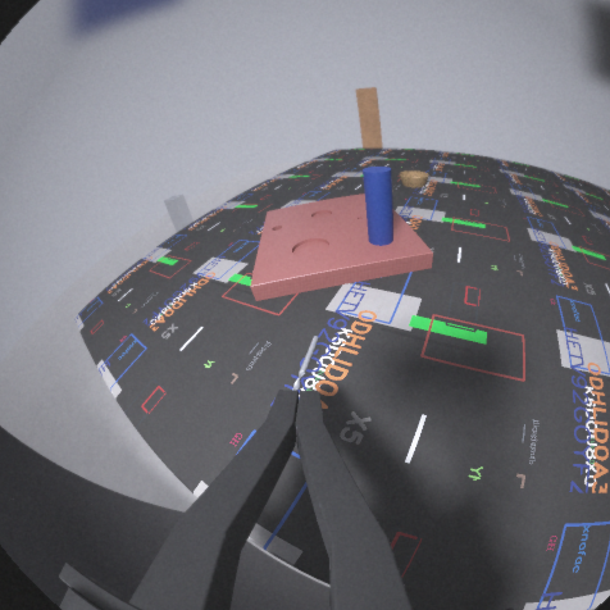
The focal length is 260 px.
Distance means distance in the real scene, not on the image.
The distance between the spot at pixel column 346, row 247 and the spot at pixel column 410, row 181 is 23.9cm.
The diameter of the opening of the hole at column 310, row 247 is 3.6cm.
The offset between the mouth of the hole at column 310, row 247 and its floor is 0.4cm.
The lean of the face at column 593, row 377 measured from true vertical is 90 degrees.
